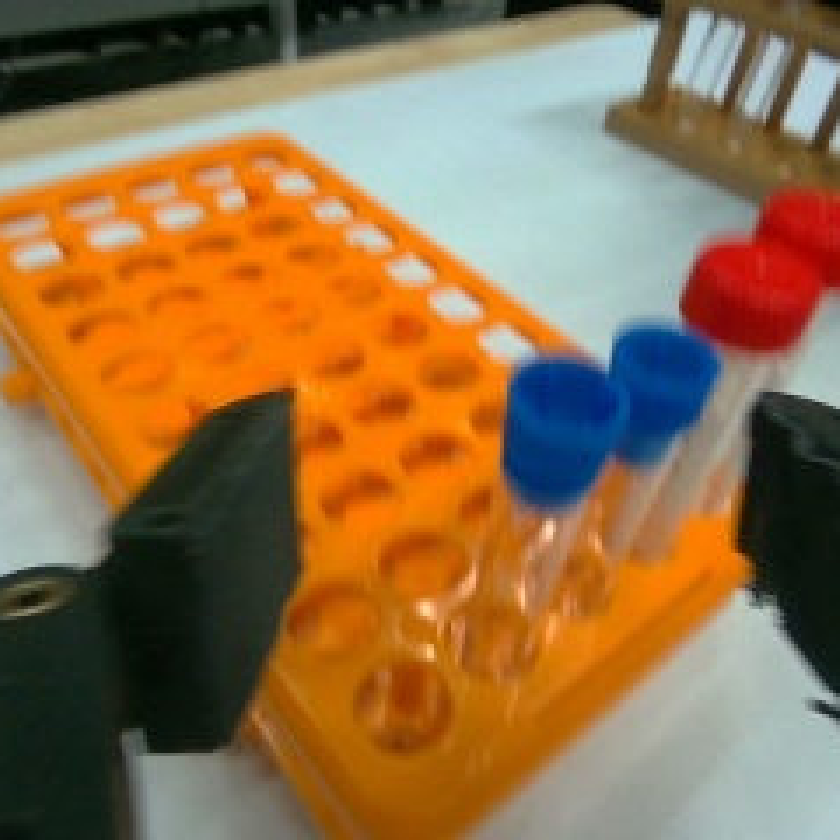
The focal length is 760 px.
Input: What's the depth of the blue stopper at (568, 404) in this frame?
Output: 10.7 cm
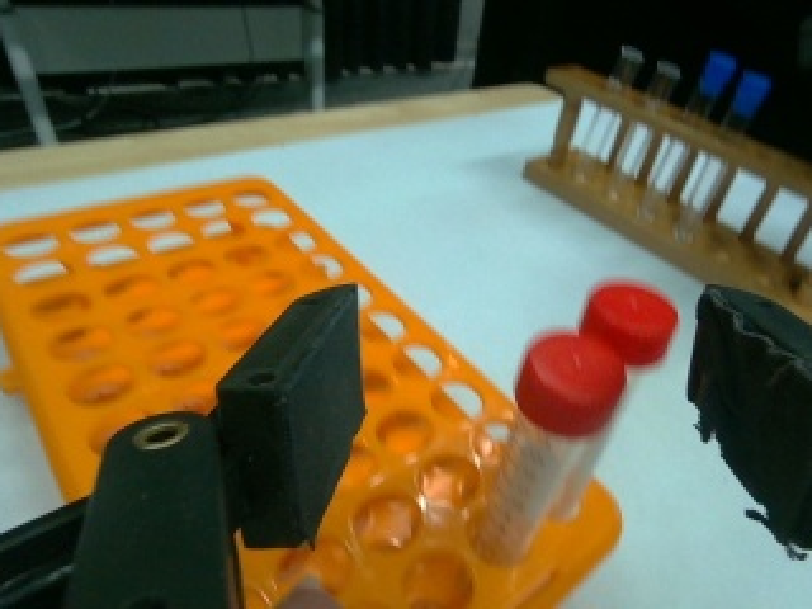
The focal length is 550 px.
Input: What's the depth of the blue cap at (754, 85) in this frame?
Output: 32.3 cm
